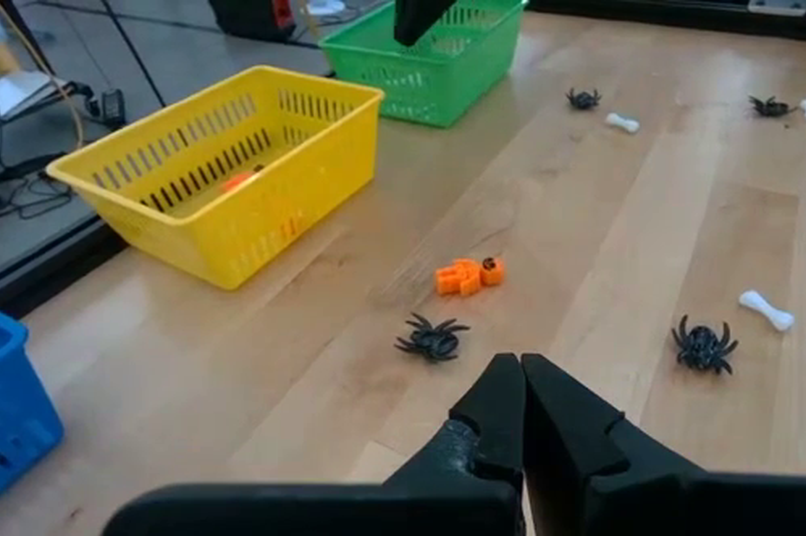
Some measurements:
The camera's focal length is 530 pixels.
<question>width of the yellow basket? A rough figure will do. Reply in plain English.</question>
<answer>I'd put it at 15 cm.</answer>
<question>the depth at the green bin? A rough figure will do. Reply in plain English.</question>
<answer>Depth: 37 cm.</answer>
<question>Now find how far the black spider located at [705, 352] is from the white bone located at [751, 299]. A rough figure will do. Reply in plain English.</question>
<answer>Best guess: 4 cm.</answer>
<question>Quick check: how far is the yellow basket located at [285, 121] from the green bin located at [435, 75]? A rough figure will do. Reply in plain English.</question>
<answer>I get 11 cm.</answer>
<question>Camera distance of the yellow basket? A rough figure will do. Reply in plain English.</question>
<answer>Its depth is about 36 cm.</answer>
